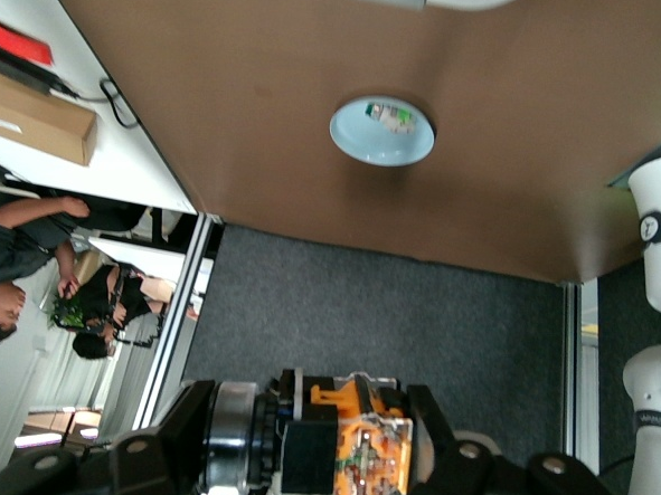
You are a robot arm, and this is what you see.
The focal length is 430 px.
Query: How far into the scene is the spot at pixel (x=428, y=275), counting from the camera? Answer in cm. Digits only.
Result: 135.8
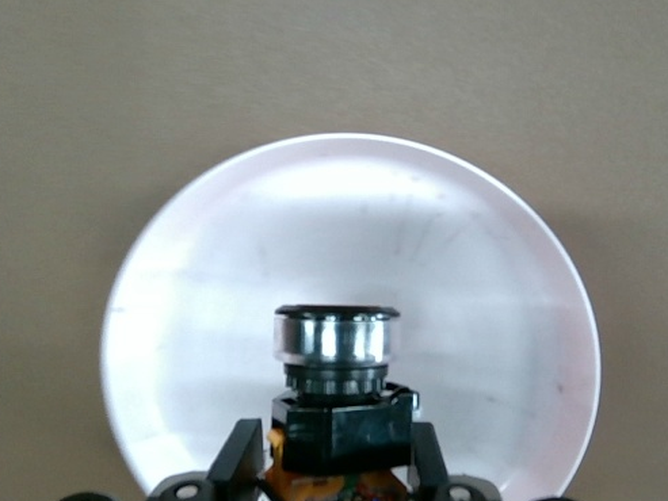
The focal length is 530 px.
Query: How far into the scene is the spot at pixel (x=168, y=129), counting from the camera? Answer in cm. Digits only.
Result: 20.5
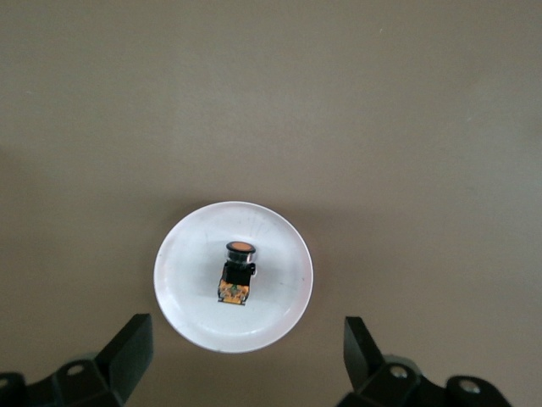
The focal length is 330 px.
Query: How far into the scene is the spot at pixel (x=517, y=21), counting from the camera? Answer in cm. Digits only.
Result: 38.8
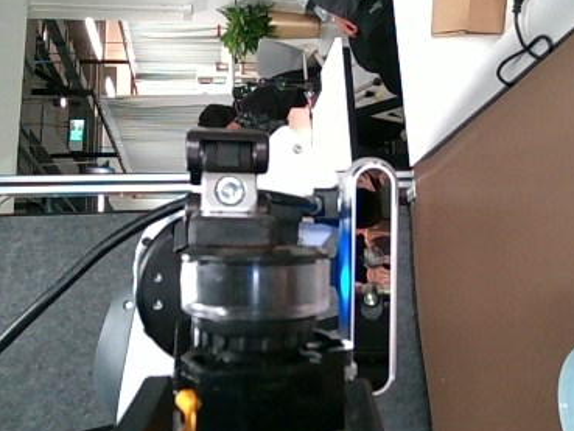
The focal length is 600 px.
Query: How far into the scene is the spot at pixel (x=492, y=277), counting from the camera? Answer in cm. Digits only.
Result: 102.9
